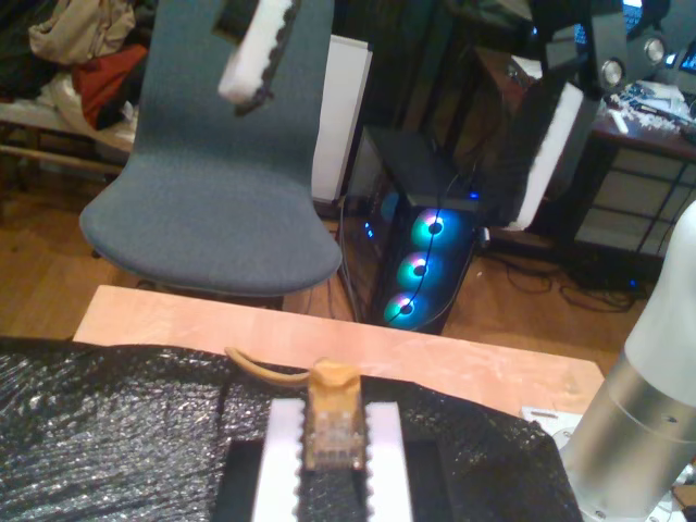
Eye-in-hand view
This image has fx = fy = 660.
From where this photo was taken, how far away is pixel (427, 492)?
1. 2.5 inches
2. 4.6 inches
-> 2.
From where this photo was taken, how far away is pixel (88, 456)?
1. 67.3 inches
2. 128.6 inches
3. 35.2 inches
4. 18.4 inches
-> 4.
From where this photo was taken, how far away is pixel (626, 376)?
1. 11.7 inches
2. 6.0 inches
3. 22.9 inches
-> 3.
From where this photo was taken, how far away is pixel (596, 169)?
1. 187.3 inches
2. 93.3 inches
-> 2.
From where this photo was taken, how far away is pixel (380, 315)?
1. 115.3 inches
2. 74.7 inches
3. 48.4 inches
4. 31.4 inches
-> 2.
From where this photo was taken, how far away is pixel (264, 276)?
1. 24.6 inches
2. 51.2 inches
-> 2.
